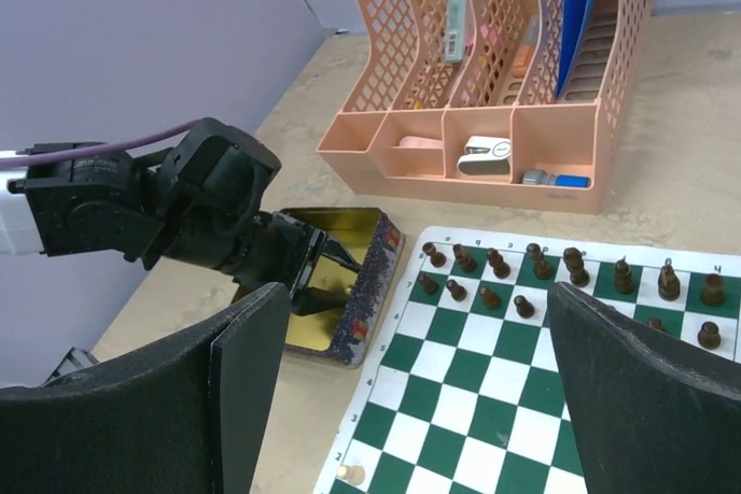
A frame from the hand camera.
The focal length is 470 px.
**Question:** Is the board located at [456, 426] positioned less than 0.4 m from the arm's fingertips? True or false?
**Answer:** true

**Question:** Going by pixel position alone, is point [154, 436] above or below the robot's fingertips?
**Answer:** below

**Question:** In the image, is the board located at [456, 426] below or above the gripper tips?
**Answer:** below

